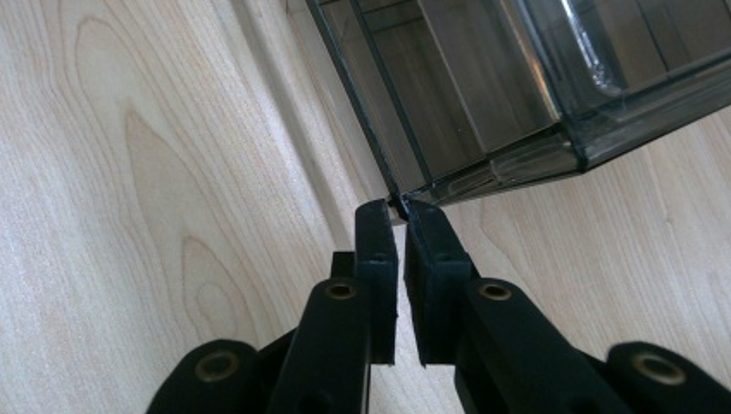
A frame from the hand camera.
- How far back from the lens is the box at (481, 85)? No need to be exact.
- Roughly 86 millimetres
- Which of the spot at pixel (712, 371) and the spot at pixel (212, 318) is at the front, depth-wise?
- The spot at pixel (212, 318)
- Where along the depth axis is the spot at pixel (457, 30), counting from the camera? No need to be exact.
- Roughly 88 millimetres
